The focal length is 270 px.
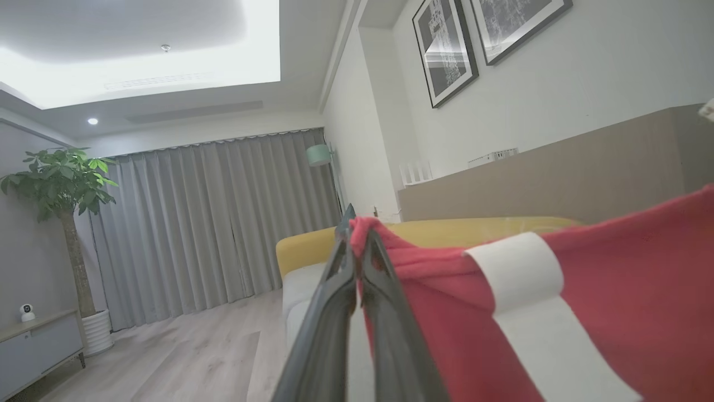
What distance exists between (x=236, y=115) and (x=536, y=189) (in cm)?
373.5

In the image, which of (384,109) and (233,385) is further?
(384,109)

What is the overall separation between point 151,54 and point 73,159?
1306 millimetres

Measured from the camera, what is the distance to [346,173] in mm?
3274

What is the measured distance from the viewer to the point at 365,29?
6.793 ft

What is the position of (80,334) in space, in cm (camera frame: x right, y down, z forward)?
(-237.5, 104.1, 220.1)

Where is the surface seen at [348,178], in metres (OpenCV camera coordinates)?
(-0.103, -0.415, 3.267)

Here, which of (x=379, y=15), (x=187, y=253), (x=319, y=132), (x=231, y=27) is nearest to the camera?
(x=379, y=15)

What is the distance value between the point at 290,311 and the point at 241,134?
2899mm

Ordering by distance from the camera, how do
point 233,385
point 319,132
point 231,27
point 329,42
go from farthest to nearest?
point 319,132
point 329,42
point 231,27
point 233,385

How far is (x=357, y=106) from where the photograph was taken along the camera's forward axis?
8.022 feet

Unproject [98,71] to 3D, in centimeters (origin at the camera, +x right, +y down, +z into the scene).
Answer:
(-238.1, -130.2, 237.5)

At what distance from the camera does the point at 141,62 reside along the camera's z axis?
2397 millimetres

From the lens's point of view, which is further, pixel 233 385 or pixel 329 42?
pixel 329 42

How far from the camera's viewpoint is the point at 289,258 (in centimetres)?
286.3

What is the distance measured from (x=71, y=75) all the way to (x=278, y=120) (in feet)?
6.907

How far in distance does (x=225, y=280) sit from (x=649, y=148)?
12.816ft

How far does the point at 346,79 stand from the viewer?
2586 mm

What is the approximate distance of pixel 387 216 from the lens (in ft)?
7.516

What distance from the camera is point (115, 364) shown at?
2.091 m

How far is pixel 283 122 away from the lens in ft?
12.498

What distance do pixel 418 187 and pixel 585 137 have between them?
101.7cm

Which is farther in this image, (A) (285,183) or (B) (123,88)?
(A) (285,183)
